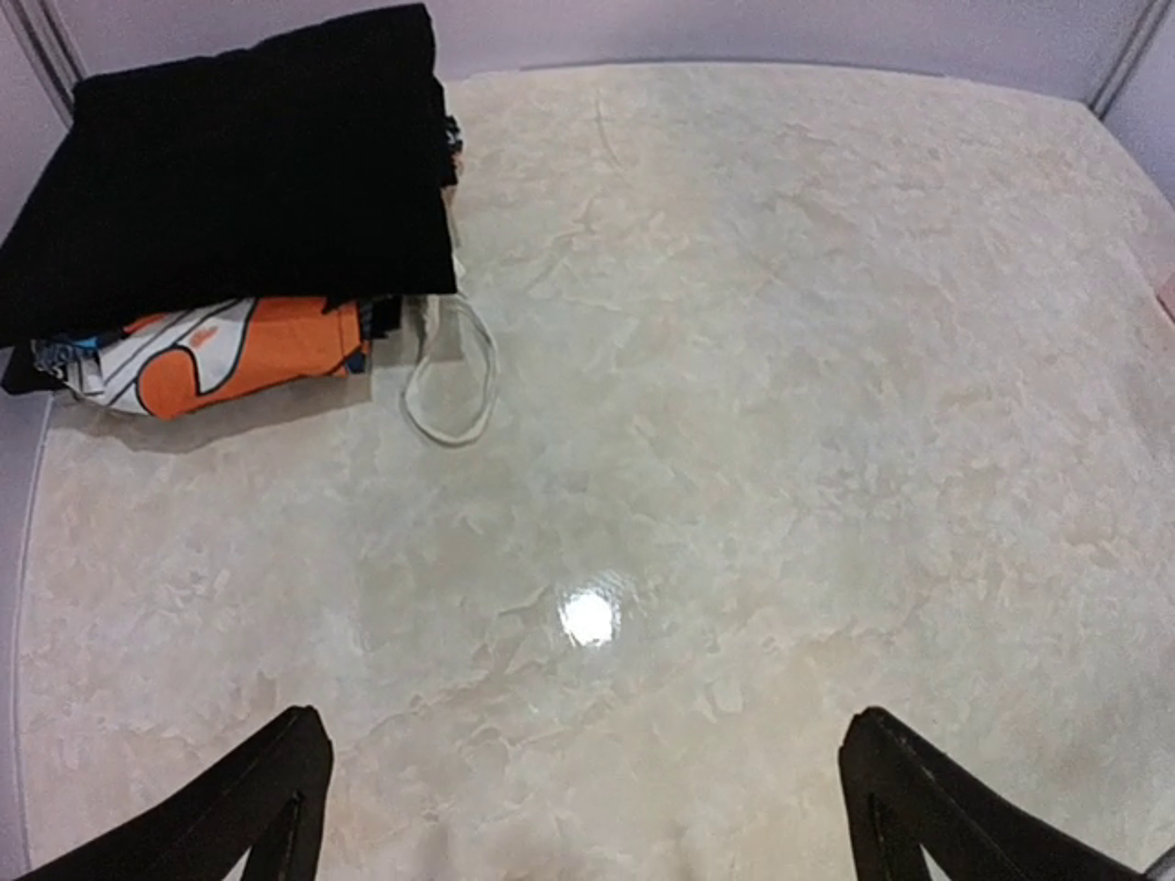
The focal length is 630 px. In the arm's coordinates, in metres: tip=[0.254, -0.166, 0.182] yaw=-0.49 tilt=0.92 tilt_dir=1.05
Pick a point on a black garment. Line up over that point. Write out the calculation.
Black garment: pixel (270, 169)
Where the gripper would land: (567, 740)
Gap right in the image ~ -0.159 m
Gap up in the image ~ 0.252 m
Image right, in the arm's axes = (cos(yaw), sin(yaw)) = (cos(-0.49), sin(-0.49)) = (0.882, -0.471)
Image up, in the arm's axes = (-sin(yaw), cos(yaw)) = (0.471, 0.882)
Move = gap right * image right + gap up * image up = -0.159 * (0.882, -0.471) + 0.252 * (0.471, 0.882) = (-0.022, 0.297) m
Goal = tip + move = (0.254, -0.166) + (-0.022, 0.297) = (0.232, 0.131) m
Length of the move = sqrt((-0.022)**2 + 0.297**2) = 0.298 m
Lined up before the move (within 0.02 m)? 0.298 >= 0.02, so no
